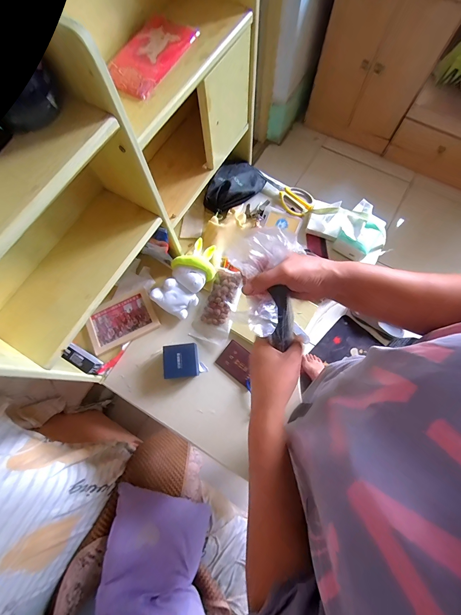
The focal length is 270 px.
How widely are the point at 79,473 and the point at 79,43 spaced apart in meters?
0.879

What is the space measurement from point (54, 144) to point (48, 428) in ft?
2.666

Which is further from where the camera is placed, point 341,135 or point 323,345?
point 341,135

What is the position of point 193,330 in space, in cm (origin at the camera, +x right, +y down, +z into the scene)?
(-9.6, 6.0, 69.3)

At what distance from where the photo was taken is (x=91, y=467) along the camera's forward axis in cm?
75.5

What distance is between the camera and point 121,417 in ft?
4.322

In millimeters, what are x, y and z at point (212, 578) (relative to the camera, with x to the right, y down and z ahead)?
(-54, 824, 820)

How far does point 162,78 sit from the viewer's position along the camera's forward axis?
0.439 metres

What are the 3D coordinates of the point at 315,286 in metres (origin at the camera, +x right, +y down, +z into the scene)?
(0.103, -0.025, 0.326)

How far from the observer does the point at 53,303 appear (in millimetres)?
512

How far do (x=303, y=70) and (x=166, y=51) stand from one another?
1.596 m

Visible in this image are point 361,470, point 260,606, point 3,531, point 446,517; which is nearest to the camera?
point 446,517

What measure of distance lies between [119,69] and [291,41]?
1.516 m

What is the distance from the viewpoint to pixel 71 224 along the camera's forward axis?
55.5 cm

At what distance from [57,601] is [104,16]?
1.341 meters

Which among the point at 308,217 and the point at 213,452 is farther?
the point at 308,217

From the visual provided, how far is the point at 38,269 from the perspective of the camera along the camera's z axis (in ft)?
1.729

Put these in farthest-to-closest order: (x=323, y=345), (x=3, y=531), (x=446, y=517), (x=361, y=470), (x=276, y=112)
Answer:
(x=276, y=112) → (x=323, y=345) → (x=3, y=531) → (x=361, y=470) → (x=446, y=517)

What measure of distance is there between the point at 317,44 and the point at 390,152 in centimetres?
77.5

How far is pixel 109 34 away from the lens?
46.8 cm

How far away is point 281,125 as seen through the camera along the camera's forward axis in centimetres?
186.8

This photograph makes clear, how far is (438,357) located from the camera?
21.1cm

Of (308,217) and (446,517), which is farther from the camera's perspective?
(308,217)
